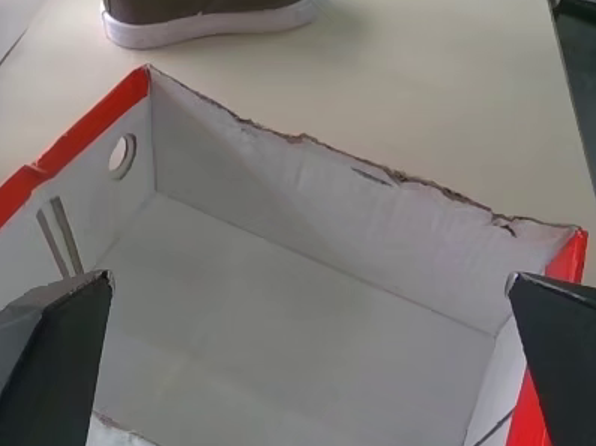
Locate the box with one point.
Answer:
279,338
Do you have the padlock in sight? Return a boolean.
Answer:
False
